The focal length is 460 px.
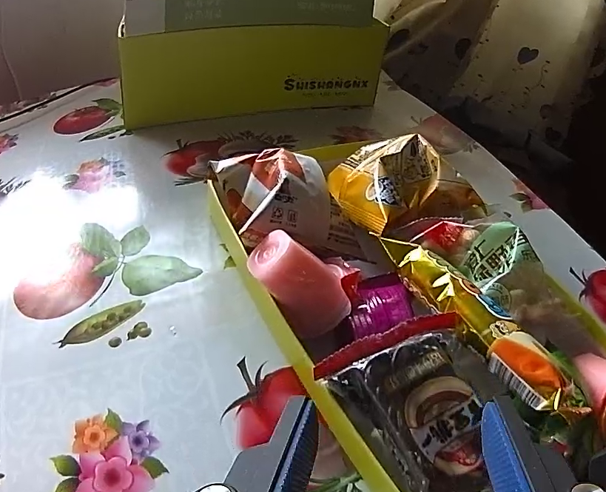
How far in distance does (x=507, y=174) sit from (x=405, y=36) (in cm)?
37.9

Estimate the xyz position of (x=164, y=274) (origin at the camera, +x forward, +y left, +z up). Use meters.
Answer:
(0.275, 0.087, -0.016)

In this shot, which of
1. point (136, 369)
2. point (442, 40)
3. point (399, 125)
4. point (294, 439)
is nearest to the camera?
point (294, 439)

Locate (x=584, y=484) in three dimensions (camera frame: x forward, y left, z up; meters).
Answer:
(0.065, -0.052, -0.045)

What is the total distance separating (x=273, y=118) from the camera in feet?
1.48

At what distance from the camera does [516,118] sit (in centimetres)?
87.6

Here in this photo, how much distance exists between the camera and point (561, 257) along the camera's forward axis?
30.9 cm

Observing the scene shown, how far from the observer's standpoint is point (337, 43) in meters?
0.43

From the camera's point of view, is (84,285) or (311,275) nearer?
(311,275)

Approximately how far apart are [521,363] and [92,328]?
0.730 feet

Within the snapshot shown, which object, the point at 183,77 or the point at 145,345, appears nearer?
the point at 145,345

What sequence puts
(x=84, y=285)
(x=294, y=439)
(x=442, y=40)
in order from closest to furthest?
(x=294, y=439) < (x=84, y=285) < (x=442, y=40)

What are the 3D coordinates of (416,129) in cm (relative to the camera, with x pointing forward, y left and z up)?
(45.9, -11.5, 12.5)

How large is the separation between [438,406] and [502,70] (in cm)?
83.3

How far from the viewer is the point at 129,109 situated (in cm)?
41.1

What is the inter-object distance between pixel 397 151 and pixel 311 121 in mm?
194

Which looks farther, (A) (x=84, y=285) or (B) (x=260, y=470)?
(A) (x=84, y=285)

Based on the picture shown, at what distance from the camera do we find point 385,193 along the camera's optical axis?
0.834ft

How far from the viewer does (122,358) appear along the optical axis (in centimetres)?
22.6

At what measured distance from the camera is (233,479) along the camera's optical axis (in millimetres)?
84

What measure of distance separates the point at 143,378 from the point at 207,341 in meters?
0.04

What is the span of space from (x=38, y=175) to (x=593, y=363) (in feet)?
1.46

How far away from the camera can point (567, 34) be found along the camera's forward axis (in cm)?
71.5
